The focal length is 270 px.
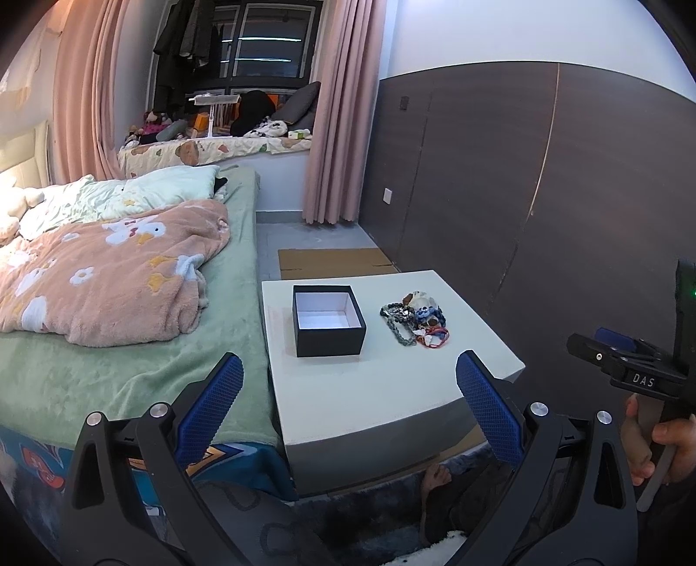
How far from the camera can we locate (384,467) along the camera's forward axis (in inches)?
18.92

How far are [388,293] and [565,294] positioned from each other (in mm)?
568

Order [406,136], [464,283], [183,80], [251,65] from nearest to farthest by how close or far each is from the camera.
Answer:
[464,283] → [406,136] → [183,80] → [251,65]

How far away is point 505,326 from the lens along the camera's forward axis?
0.85 m

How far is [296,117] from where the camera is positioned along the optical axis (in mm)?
1810

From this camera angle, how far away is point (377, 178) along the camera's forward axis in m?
1.80

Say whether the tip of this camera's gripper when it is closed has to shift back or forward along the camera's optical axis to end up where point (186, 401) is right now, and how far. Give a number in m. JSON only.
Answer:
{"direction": "back", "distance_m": 0.057}

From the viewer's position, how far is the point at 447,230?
1162 mm

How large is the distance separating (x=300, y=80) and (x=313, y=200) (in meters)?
1.57

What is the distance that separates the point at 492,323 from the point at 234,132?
208.6cm

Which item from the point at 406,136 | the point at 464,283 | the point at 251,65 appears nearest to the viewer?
the point at 464,283

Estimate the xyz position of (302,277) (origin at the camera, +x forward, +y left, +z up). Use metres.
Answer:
(1.428, 0.247, 0.008)

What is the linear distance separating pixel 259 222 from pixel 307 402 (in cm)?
186.9

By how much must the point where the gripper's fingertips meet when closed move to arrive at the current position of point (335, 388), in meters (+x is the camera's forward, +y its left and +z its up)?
(0.237, 0.019, -0.124)

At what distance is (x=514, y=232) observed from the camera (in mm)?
801

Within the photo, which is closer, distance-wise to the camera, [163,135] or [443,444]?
[443,444]

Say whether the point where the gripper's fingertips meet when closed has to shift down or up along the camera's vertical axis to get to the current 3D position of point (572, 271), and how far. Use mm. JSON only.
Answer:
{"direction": "up", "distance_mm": 58}

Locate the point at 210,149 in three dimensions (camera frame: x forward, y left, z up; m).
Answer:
(1.551, 0.971, 0.920)

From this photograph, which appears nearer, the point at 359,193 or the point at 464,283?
the point at 464,283

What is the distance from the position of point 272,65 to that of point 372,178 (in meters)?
1.77

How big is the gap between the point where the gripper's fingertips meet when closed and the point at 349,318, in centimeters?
35.6

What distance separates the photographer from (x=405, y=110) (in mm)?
1363

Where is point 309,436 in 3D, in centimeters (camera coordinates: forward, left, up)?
(29.4, 4.9, -19.8)

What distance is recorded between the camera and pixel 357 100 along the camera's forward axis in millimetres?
1580

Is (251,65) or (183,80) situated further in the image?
(251,65)

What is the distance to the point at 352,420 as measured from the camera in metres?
0.32

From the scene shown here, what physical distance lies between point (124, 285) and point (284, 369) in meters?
0.33
